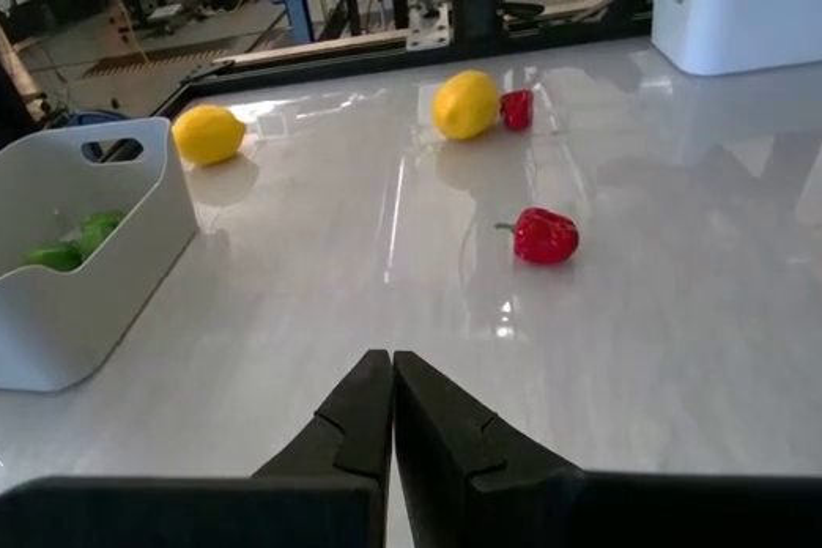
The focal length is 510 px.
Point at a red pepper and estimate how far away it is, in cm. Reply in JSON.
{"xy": [545, 235], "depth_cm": 28.0}
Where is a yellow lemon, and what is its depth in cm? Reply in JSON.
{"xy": [207, 128], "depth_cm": 46.1}
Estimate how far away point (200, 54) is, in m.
4.116
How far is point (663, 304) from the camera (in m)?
0.251
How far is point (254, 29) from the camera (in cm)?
442.3
